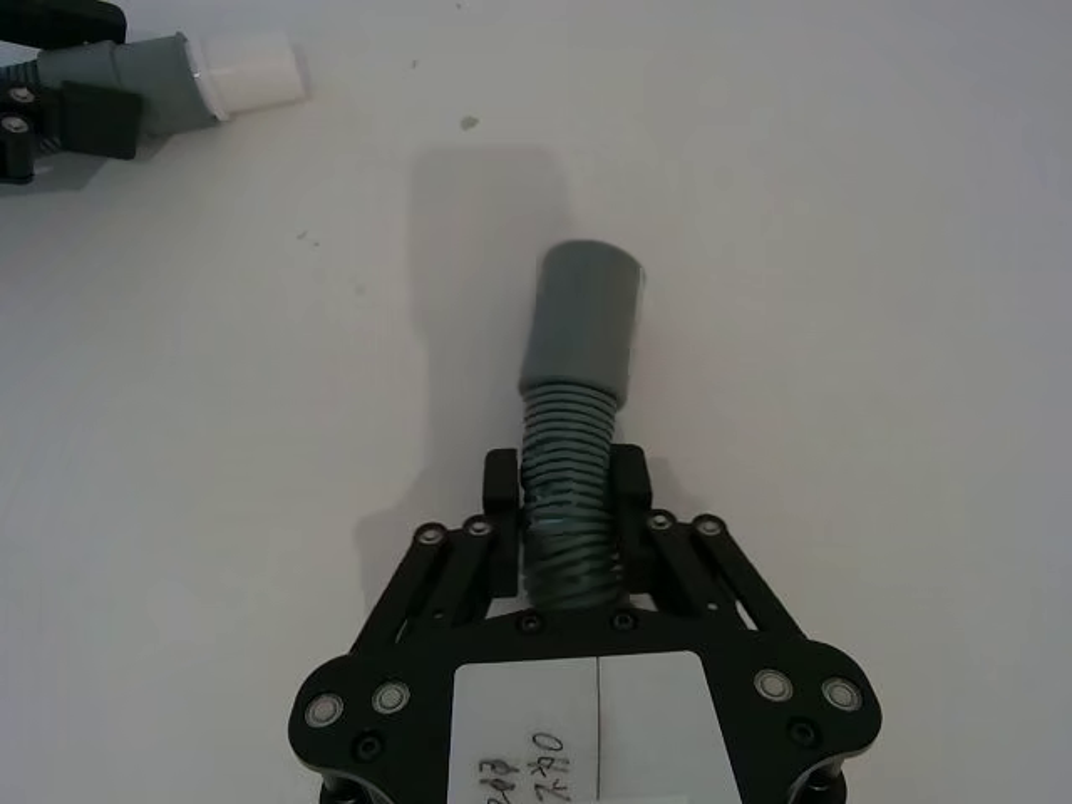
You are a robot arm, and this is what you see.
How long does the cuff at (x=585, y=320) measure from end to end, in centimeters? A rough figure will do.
Approx. 4 centimeters
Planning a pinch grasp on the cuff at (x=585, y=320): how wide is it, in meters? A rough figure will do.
Approx. 0.03 meters
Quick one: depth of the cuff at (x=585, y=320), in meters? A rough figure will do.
Approx. 0.16 meters
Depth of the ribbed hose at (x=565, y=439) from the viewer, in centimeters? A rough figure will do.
Approx. 16 centimeters
